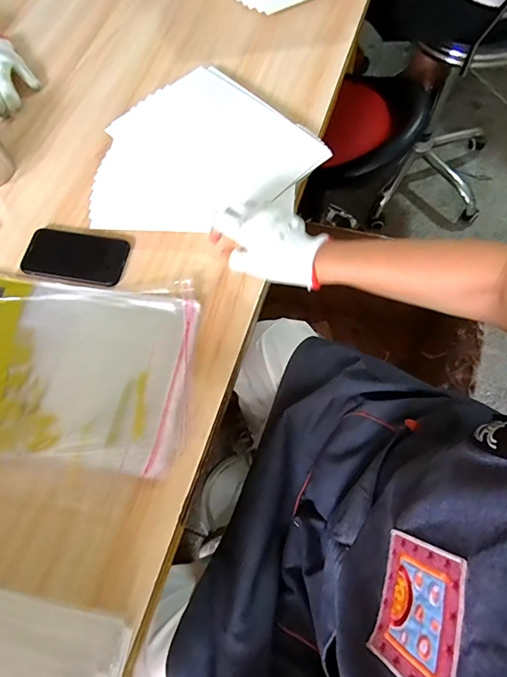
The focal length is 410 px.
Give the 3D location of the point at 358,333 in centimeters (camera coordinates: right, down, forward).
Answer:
(34.8, -1.5, 136.4)

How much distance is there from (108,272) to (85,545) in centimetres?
34.9

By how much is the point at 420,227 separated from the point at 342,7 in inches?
37.16

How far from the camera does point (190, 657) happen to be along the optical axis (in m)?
0.496

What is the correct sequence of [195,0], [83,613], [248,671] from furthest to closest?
[195,0] → [248,671] → [83,613]

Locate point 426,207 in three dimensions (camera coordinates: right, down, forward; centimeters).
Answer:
(64.8, -49.1, 153.1)

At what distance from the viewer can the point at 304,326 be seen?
0.681 m

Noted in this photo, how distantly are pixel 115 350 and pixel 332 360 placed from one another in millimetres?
307

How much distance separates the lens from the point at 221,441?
1.253 metres

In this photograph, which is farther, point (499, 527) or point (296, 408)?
point (296, 408)

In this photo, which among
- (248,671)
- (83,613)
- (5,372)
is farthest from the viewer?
(5,372)

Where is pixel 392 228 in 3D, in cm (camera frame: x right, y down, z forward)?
(54.8, -43.5, 162.0)

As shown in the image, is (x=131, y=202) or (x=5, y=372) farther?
(x=131, y=202)

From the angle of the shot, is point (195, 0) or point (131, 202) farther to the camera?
point (195, 0)

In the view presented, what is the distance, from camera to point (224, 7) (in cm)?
75.7

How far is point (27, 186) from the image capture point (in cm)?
64.4

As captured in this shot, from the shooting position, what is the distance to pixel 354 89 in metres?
1.034

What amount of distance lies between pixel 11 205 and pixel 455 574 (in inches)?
28.20

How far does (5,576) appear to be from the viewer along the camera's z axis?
43.9 cm

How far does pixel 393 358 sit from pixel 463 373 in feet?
1.535

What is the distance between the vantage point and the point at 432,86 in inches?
51.84

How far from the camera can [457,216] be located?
5.101 ft

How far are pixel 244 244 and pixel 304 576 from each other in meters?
0.406
